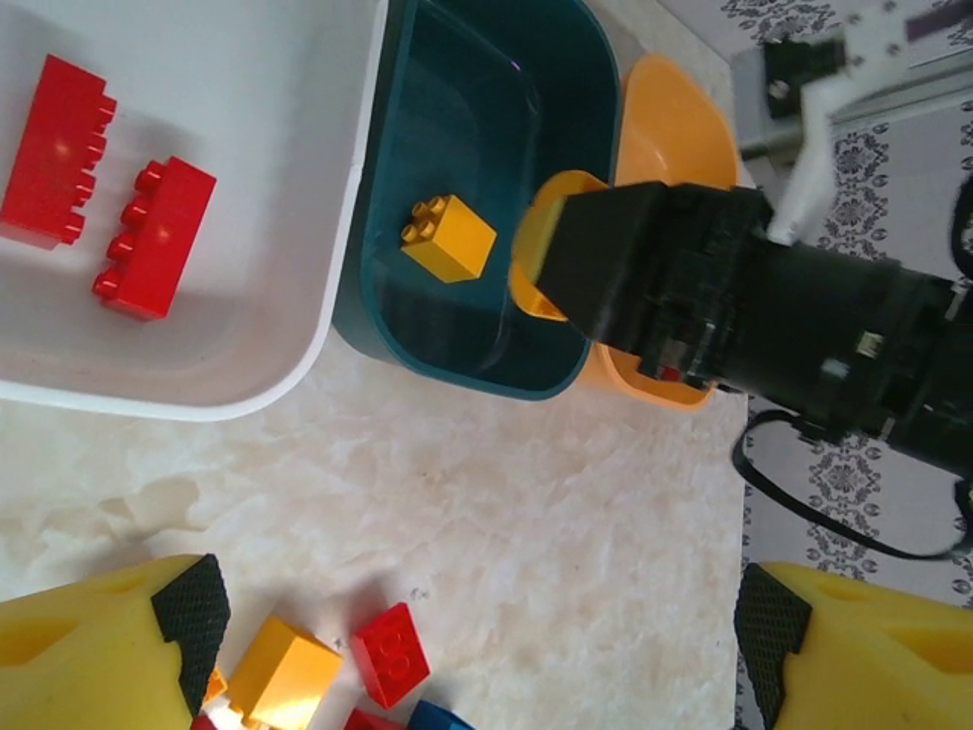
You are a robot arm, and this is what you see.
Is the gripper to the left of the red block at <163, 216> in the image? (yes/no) no
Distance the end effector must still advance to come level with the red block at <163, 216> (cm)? 16.9 cm or so.
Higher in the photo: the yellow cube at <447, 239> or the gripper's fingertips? In the photo, the yellow cube at <447, 239> appears higher than the gripper's fingertips.
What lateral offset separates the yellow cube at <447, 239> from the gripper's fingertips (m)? Should be 0.019 m left.
